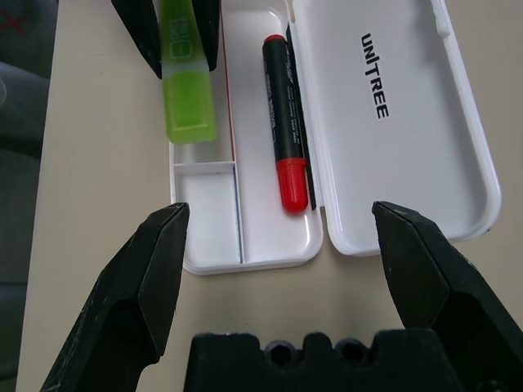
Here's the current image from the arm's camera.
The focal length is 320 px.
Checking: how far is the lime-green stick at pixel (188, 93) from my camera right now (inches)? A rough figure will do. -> Around 6 inches.
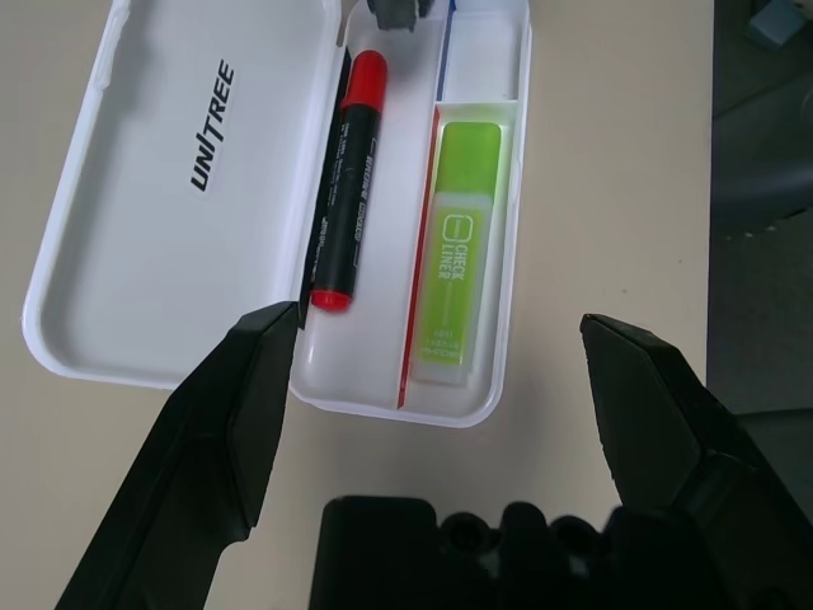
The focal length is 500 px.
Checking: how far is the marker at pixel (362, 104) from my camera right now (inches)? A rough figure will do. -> Around 9 inches.
